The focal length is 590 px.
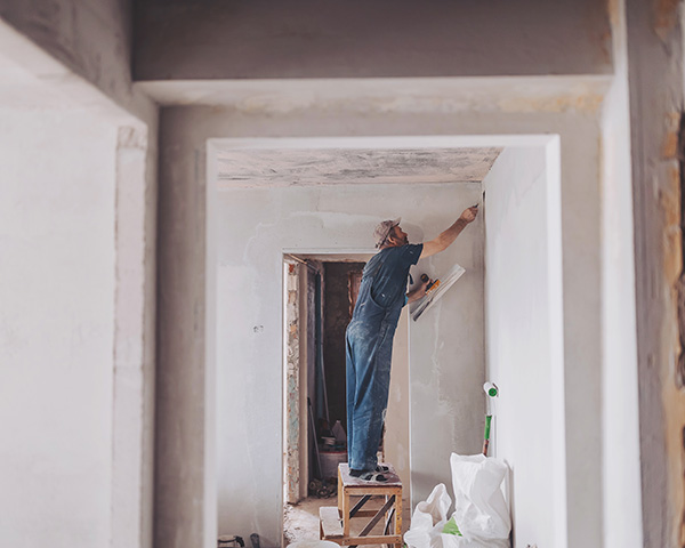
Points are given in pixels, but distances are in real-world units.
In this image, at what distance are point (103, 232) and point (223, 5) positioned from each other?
81 cm

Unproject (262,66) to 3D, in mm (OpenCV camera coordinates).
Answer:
(-227, -584, 1667)

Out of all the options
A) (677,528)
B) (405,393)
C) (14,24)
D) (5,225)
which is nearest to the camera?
(14,24)

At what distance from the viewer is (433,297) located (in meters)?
4.17

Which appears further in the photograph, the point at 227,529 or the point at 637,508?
the point at 227,529

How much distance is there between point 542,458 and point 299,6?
2.02 metres

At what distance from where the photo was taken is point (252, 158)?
3566mm

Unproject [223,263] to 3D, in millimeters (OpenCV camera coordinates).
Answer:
(-894, -81, 4434)

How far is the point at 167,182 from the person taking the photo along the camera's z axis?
6.14 feet

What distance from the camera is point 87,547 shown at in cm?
188

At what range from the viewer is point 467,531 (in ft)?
9.82

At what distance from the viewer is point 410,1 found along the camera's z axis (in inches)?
66.0

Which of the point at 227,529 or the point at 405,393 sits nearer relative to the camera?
the point at 227,529

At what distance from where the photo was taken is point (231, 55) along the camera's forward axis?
1.68 m

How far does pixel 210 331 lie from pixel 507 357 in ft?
6.68

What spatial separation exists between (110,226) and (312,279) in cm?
428

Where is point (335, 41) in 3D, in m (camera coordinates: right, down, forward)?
(-0.02, -0.66, 1.67)

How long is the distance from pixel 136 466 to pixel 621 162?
1.64 metres

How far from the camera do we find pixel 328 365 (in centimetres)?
704

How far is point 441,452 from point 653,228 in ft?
9.66

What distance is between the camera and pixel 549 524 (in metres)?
2.45

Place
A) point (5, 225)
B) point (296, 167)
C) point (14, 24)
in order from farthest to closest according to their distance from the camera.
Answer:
point (296, 167), point (5, 225), point (14, 24)

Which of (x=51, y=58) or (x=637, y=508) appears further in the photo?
(x=637, y=508)
